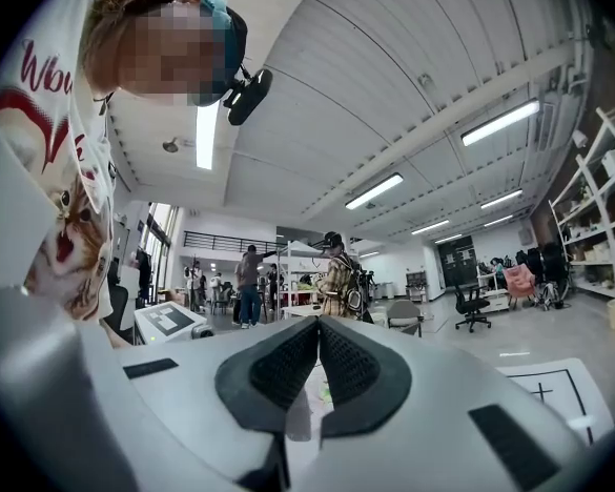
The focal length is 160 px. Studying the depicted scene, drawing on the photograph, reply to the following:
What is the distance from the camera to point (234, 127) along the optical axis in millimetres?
1463

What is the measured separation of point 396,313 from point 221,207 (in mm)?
3826

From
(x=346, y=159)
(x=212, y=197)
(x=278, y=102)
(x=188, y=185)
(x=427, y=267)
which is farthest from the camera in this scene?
(x=427, y=267)

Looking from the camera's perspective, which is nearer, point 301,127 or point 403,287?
point 301,127

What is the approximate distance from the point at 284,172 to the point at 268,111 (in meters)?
1.124

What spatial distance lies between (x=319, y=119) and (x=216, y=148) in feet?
4.836

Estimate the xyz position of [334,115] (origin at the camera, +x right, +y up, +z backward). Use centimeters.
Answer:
(30.1, 154.8, -152.0)

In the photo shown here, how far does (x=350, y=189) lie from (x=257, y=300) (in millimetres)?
2846

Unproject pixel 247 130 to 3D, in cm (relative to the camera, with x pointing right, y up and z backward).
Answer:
(-78.8, 145.3, -169.1)

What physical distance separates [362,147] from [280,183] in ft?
5.156

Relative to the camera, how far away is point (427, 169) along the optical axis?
2.317m

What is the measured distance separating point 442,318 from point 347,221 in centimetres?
356.0

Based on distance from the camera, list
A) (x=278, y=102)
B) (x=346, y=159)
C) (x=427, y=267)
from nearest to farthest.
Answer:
(x=278, y=102) → (x=346, y=159) → (x=427, y=267)

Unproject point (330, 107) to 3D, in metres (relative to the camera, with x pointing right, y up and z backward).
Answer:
(0.239, 1.568, -1.426)

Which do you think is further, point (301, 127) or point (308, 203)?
point (308, 203)

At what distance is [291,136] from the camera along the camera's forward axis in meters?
1.831

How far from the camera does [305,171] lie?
8.342 feet

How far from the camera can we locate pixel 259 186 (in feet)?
9.480

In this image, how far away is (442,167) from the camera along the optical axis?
2.190 m

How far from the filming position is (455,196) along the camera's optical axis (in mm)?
3010

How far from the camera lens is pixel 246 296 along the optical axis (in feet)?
10.229

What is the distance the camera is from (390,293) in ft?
14.461

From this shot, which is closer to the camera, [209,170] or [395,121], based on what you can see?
[395,121]
